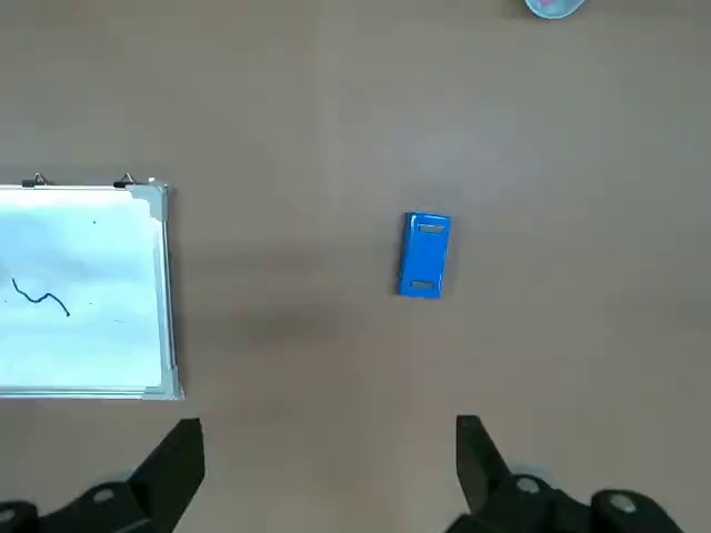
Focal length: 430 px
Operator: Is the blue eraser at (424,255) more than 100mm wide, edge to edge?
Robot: no
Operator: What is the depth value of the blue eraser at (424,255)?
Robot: 546mm
